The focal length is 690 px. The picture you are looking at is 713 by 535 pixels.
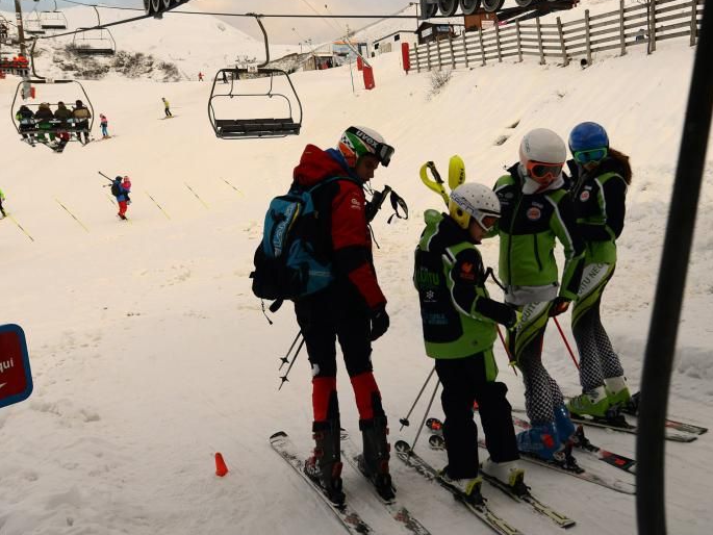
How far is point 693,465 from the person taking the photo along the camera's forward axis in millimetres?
4167

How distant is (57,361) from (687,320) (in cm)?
687

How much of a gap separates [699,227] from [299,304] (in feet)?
23.6

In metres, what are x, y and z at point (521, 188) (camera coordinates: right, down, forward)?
(1.11, -0.53, 4.57)

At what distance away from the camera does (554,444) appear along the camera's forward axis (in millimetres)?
4374

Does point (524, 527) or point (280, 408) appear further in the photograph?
point (280, 408)

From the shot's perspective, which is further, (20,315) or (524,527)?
(20,315)

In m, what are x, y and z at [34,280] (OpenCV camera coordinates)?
(-7.02, 0.28, 15.18)

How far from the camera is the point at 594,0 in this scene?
4730 cm

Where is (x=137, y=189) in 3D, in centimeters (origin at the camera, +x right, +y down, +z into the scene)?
(-771, -274, 2444)

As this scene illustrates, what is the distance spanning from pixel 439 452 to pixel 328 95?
30829 millimetres

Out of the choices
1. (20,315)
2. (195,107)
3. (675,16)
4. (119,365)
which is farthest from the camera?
(195,107)

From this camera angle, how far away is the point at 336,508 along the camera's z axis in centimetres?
410

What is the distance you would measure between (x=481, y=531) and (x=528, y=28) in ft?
83.1

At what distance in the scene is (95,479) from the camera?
15.4ft

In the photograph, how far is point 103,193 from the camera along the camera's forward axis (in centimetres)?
2436

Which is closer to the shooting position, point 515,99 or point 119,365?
point 119,365

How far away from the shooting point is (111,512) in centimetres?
418

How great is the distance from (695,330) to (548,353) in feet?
4.44

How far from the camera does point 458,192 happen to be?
12.6ft

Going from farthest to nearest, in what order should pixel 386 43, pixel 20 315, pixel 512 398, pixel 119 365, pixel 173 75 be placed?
pixel 173 75 > pixel 386 43 > pixel 20 315 > pixel 119 365 > pixel 512 398

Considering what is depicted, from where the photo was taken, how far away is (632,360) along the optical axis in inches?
245

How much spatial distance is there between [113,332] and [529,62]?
2003 cm
